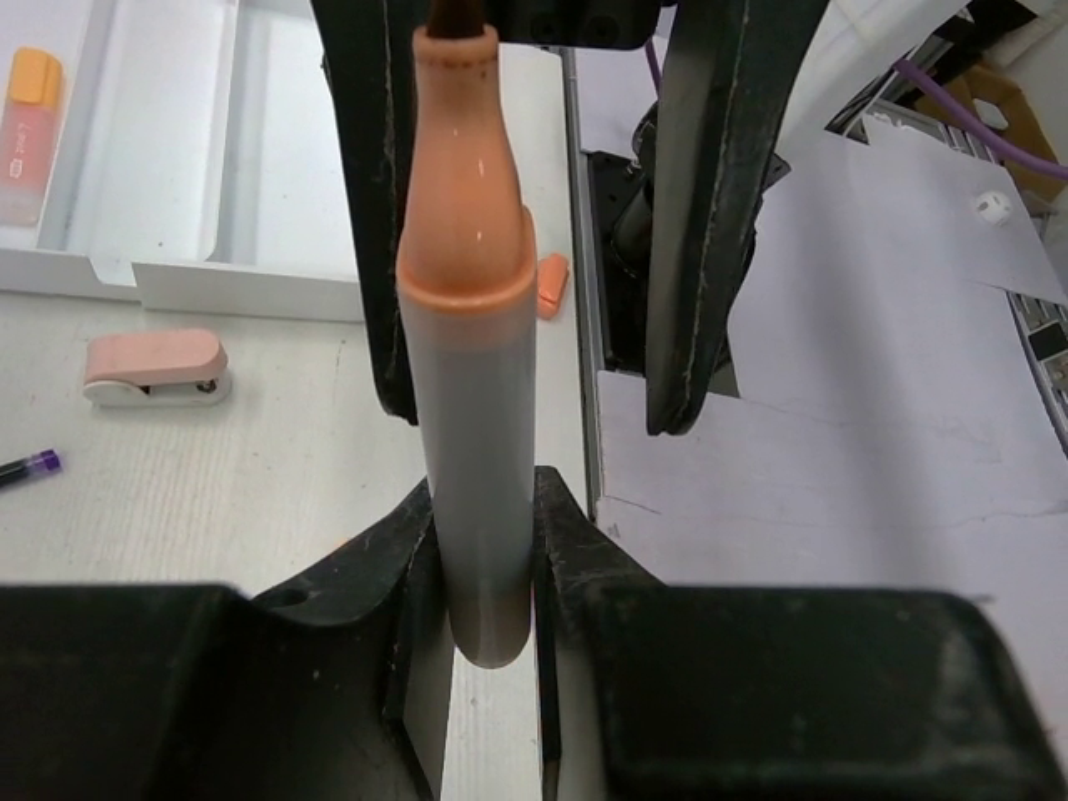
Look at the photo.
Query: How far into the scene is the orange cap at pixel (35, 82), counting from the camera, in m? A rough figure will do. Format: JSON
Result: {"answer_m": 0.37}
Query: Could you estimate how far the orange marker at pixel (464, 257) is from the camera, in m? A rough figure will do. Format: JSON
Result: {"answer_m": 0.06}
